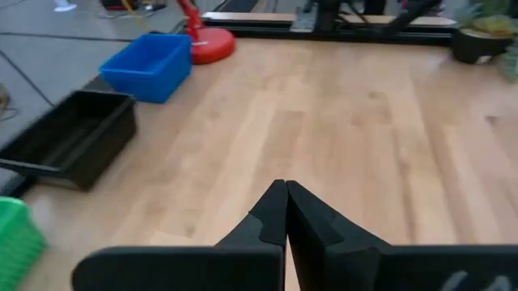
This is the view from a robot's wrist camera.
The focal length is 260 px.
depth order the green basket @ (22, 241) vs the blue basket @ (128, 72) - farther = blue basket
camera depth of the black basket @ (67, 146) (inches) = 16
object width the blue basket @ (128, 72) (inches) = 6
